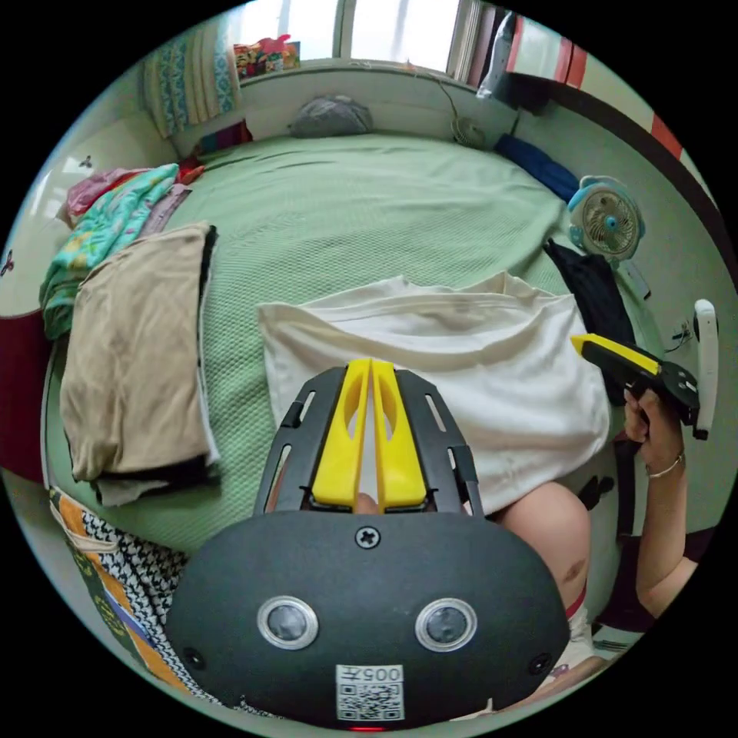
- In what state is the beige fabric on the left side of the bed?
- The beige fabric is folded and lies in a stack.
- Which is closer to where the photo was taken from, the spot at column 244, row 420 or the spot at column 282, row 540?
- the spot at column 282, row 540
- which is nearer, the green bed at column 361, row 207 or the spot at column 461, row 369
- the spot at column 461, row 369
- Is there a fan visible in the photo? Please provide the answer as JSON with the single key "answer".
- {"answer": "yes"}
- Would the spot at column 471, row 478 be farther from the viewpoint than the spot at column 443, row 237? Yes or no?
- no
- I want to know how far the spot at column 344, row 510 is from the camera. Report lengths in cm.
- 6.1 cm
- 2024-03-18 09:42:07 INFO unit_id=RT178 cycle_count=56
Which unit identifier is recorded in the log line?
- The recorded unit identifier is RT178.
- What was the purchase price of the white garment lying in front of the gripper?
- The purchase price of the white garment cannot be determined from the photo.
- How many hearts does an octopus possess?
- Three hearts.
